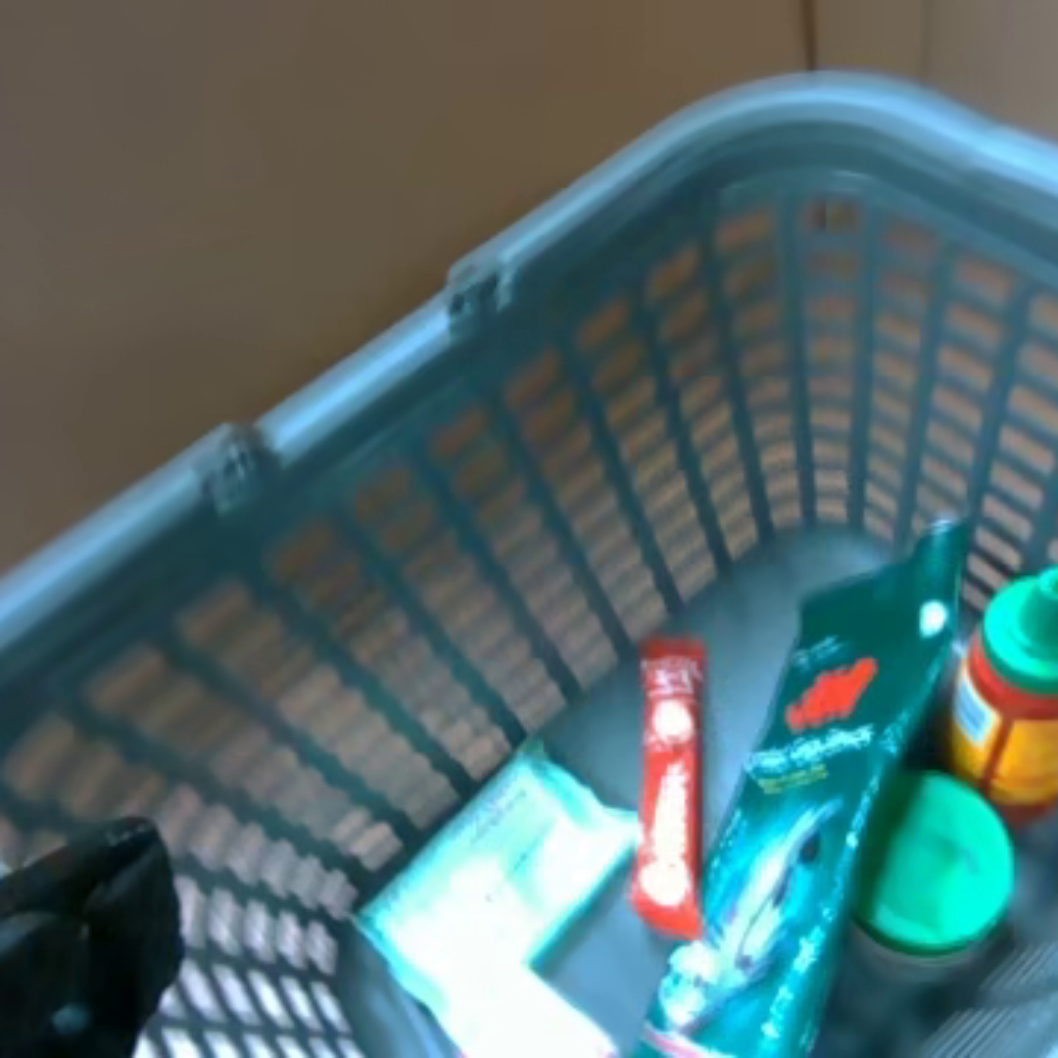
If the photo were rotated 90 degrees clockwise, which would be further left: the green cap at (1044, 621) or the green packet at (504, 880)?
the green packet
Would the green packet at (504, 880) slide through a gap that the green cap at (1044, 621) only barely fits through?
no
To crop away whatever lies beyond the green packet at (504, 880), on the side opposite the green cap at (1044, 621), which edge of the image would you trim, left or right?
left
To help a person at the camera spot the green cap at (1044, 621), should I tell them it's right or left of the green packet at (504, 880)?
right
To get the basket at (856, 321) out of the picture by the shortest sideways route, do I slide it left or right?
right
